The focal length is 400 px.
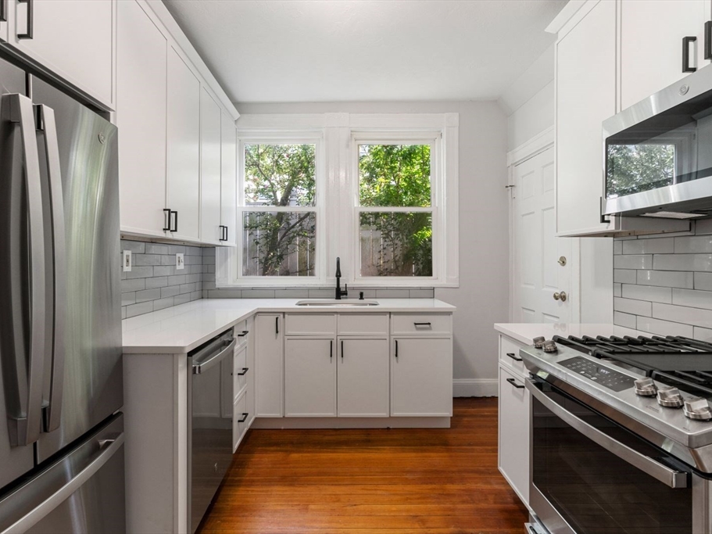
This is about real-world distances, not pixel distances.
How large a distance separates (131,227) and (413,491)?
1.90m

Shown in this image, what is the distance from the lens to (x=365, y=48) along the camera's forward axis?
8.55ft

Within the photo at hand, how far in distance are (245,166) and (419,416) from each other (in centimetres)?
257

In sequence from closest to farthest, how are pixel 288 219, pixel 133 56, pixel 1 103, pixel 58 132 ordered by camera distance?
1. pixel 1 103
2. pixel 58 132
3. pixel 133 56
4. pixel 288 219

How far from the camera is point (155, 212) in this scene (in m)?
1.94

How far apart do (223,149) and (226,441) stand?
7.05 feet

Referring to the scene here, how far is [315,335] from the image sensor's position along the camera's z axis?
2.83m

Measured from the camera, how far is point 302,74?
296 centimetres

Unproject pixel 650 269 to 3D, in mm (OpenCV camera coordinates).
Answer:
(1339, 11, 1839)

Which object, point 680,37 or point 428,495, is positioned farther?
point 428,495

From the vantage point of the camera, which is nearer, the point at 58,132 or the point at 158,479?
the point at 58,132

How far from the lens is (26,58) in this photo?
41.6 inches

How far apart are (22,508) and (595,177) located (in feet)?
7.32

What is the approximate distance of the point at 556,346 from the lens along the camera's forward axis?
1507 mm

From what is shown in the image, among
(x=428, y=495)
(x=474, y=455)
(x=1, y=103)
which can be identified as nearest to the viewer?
(x=1, y=103)

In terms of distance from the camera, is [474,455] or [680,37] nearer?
[680,37]

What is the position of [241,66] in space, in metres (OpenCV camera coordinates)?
(-0.82, -1.43, 2.83)

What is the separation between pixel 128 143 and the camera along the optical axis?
1650mm

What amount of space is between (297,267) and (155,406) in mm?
2177

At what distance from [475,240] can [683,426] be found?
273cm

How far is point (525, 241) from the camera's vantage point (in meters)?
3.24

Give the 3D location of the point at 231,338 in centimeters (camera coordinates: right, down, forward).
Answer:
(-67, 39, 214)

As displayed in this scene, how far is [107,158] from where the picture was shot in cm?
127
